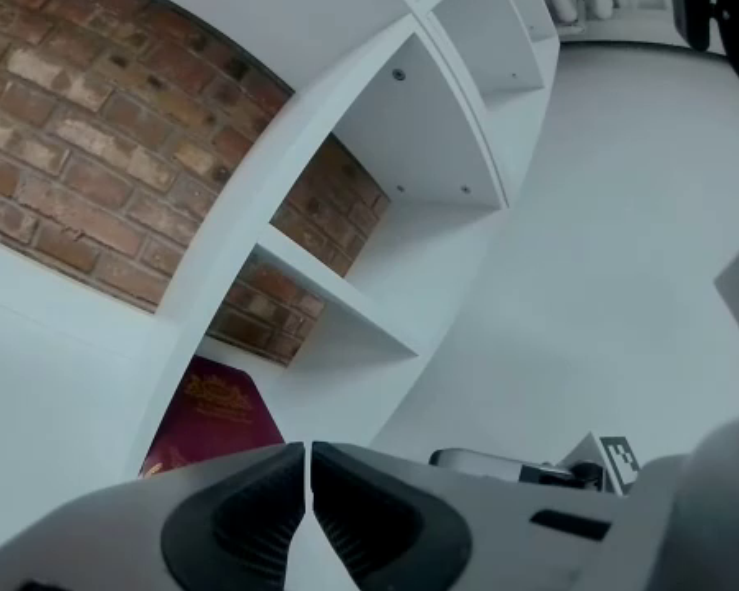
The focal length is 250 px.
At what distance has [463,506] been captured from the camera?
0.054 metres

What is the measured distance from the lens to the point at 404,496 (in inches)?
2.35

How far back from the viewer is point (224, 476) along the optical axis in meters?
0.058

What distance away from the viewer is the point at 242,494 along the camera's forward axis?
5.3 centimetres

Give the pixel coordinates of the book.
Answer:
(212, 412)

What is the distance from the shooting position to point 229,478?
57mm

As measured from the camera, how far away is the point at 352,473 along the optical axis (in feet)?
0.242

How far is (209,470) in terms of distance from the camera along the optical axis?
0.195ft

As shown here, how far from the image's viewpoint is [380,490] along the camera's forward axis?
0.210 ft
